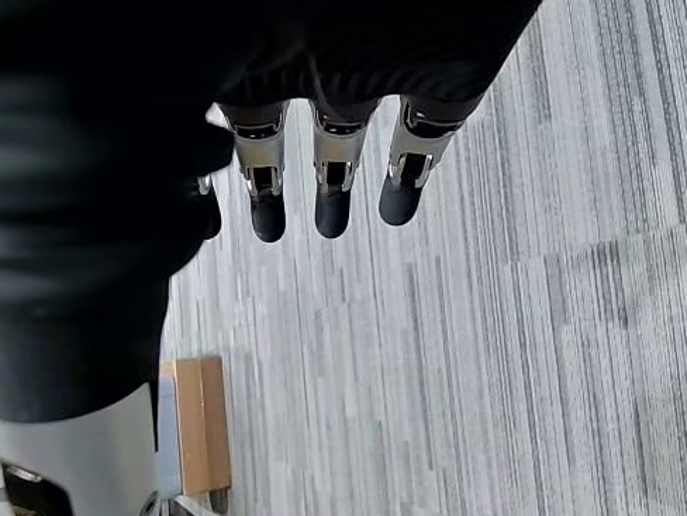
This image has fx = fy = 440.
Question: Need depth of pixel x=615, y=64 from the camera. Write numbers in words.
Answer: twenty inches

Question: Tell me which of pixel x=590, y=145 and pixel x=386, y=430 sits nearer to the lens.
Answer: pixel x=590, y=145

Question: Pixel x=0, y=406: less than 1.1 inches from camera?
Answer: no

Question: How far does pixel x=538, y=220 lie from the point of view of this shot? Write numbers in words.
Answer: twenty-two inches

